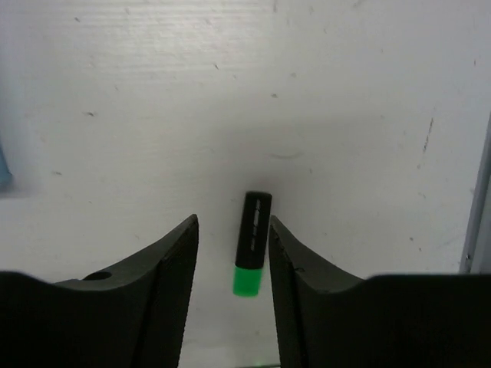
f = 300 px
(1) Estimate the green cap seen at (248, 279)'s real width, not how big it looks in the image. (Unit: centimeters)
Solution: 2.4 centimeters
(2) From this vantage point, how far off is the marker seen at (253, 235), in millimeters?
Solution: 272 millimeters
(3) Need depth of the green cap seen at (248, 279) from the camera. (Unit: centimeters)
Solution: 28.6 centimeters
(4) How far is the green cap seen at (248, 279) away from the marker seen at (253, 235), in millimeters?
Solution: 47 millimeters
